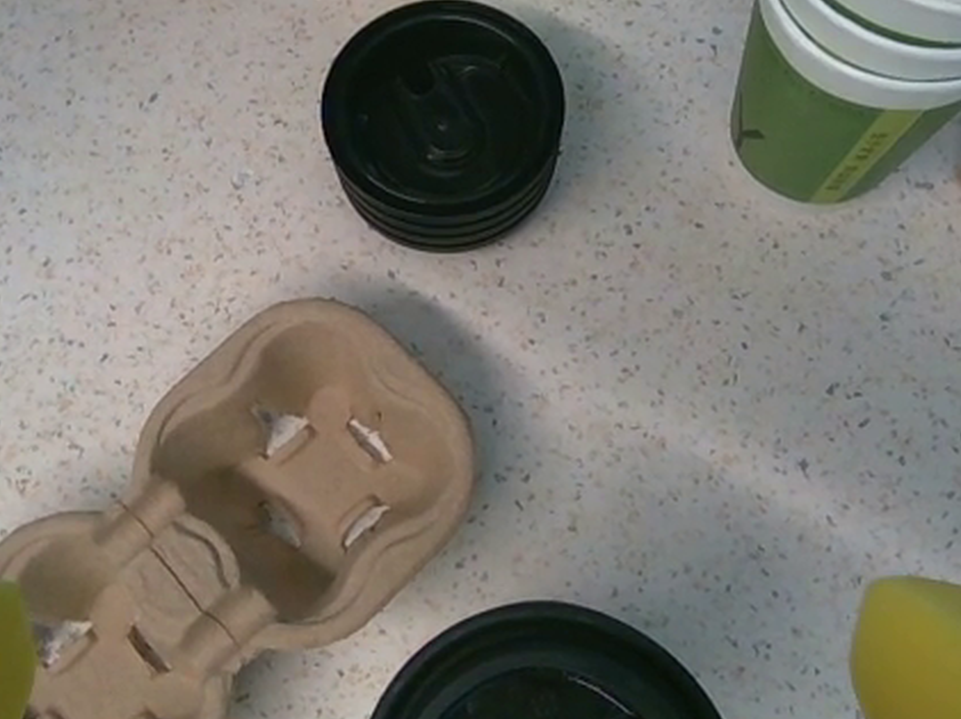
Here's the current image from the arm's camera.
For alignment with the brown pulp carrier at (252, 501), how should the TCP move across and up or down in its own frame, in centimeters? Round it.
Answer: 7 cm to the left / 15 cm down.
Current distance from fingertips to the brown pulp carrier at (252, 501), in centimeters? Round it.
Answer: 26 cm.
